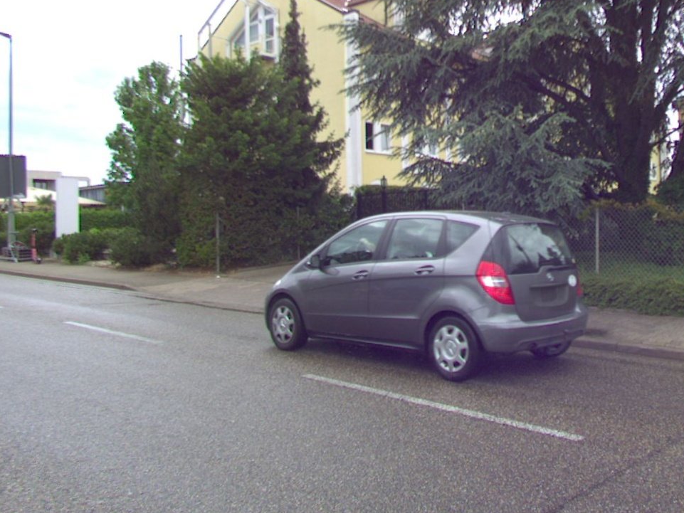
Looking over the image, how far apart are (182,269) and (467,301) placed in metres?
15.3

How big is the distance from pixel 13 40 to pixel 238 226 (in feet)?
56.0

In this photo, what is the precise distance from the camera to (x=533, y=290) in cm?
584

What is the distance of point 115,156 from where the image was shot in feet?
158

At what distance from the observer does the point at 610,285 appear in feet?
19.0

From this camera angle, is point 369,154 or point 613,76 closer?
point 613,76

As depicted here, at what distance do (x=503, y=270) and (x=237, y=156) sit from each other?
14.2m

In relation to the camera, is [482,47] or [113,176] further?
[113,176]

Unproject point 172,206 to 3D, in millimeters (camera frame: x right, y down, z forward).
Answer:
(-4505, -1352, 20223)

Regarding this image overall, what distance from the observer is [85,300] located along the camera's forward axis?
15.6 m

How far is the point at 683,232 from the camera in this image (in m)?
11.8

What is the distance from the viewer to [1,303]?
15.3 metres

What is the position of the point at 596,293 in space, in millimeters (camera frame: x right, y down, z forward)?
(2142, 314, 5786)

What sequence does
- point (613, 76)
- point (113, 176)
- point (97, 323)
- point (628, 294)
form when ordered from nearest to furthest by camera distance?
point (628, 294)
point (97, 323)
point (613, 76)
point (113, 176)

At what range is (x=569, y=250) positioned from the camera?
5.80 metres

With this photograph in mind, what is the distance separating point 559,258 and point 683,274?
5.06 meters

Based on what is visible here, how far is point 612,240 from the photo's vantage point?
6473 millimetres

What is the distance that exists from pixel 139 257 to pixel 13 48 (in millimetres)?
13758

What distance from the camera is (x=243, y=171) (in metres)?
19.3

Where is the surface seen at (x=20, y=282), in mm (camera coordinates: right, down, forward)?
(-8887, 641, 21889)

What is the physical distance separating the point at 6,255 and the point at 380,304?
2577 cm

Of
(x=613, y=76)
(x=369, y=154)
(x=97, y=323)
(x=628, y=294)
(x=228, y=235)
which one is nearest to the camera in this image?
(x=628, y=294)

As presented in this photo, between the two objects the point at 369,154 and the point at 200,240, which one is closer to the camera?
the point at 200,240
